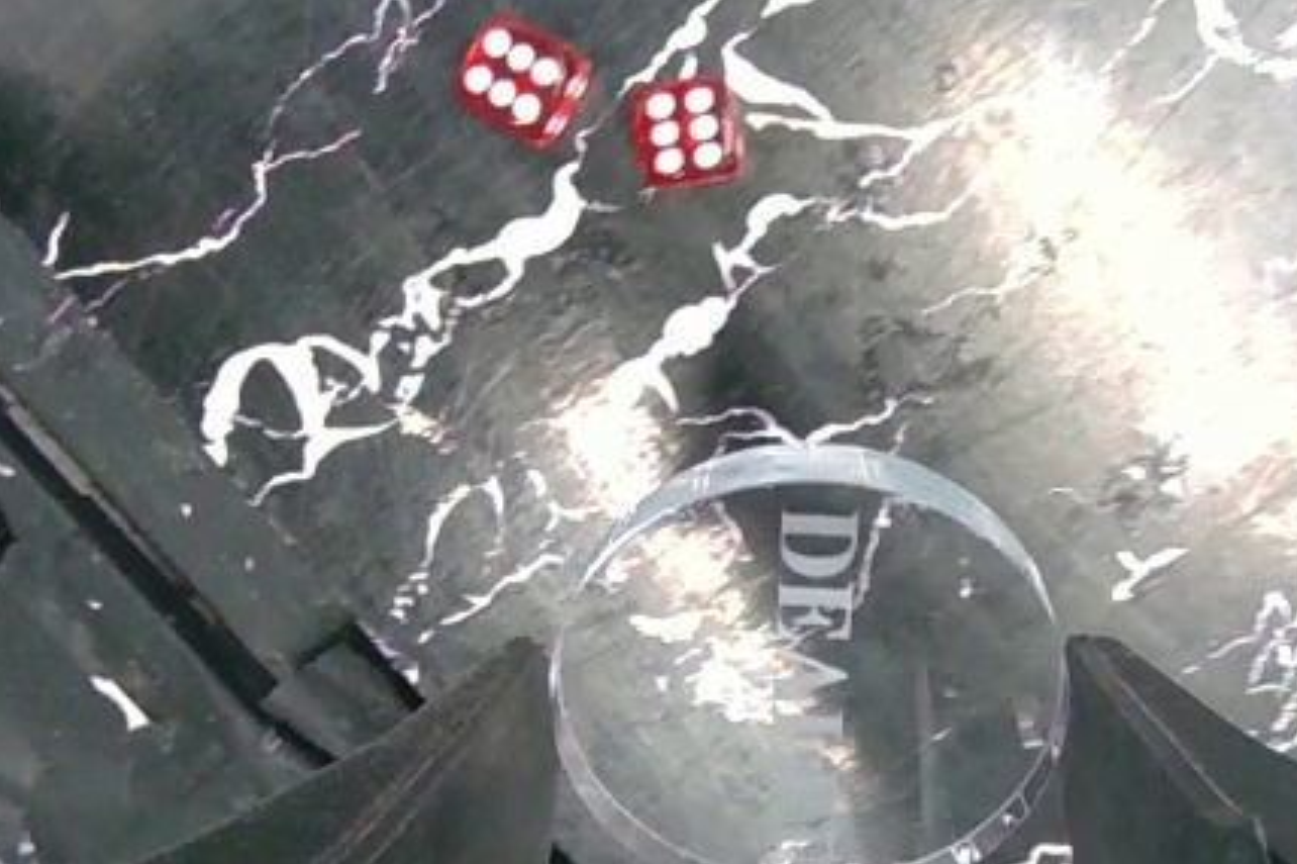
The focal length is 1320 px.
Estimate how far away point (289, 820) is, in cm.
9.2
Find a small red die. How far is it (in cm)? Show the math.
Pixel: (522, 77)
Opposite edges: (466, 52), (578, 108)
Apparent size = √((578 − 466)² + (108 − 52)²) = 125 px
Real size ≈ 2.1 cm
Distance = focal length × real size ÷ apparent size = 1320 × 2.1 ÷ 125 = 22.2 cm
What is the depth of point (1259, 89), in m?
0.245
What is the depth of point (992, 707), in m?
0.157
